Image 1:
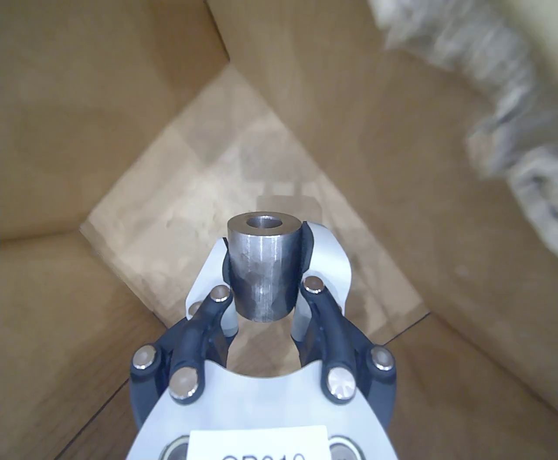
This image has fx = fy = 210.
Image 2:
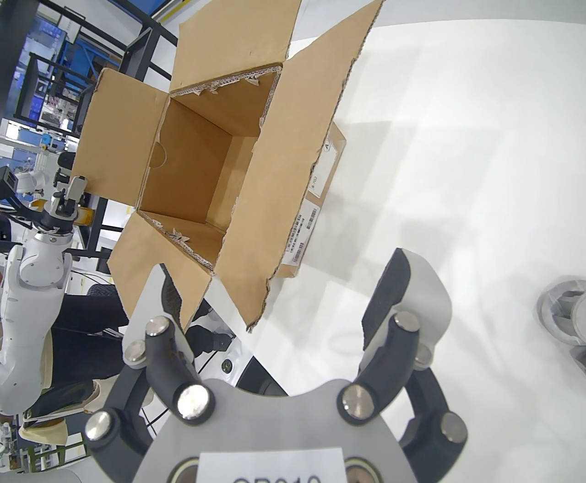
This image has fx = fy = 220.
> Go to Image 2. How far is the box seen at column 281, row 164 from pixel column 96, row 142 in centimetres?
40.4 cm
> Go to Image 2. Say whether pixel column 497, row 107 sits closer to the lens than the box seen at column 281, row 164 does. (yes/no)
no
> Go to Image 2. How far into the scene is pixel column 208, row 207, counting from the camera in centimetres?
52.5 cm
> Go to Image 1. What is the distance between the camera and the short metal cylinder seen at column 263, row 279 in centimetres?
9.8 cm
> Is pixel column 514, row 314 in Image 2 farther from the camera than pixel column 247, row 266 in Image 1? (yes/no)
yes
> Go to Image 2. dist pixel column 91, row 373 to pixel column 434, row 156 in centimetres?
109.1 cm
